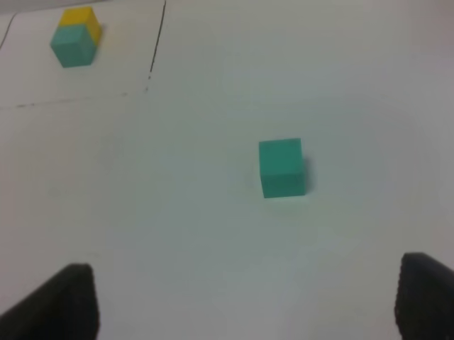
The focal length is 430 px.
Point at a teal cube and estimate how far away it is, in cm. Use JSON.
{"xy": [283, 167], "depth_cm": 39.1}
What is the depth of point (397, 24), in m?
0.551
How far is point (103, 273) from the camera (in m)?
0.393
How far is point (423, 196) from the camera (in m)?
0.399
